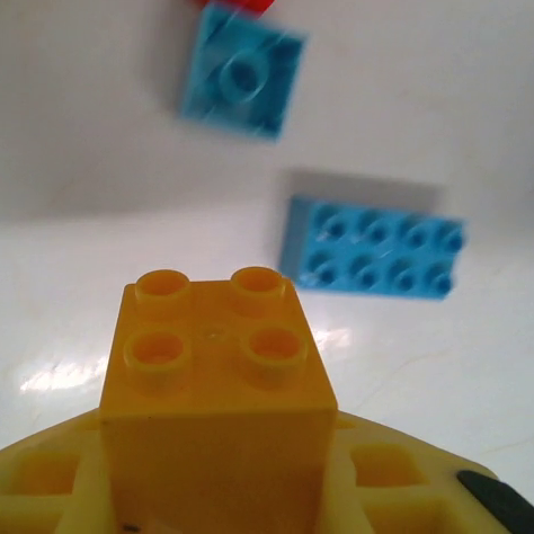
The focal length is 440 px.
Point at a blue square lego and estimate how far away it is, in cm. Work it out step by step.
Position in the image: (246, 61)
Endpoints: (228, 128), (255, 20)
Apparent span = √((255 - 228)² + (128 - 20)²) = 111 px
Real span ≈ 3.1 cm
Distance from the camera = focal length · real span / apparent span = 440 · 3.1 / 111 = 12.3 cm
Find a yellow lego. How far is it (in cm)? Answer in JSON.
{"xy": [217, 433], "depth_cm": 6.0}
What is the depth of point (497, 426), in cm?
21.9
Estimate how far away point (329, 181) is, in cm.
16.8
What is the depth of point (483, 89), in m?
0.172
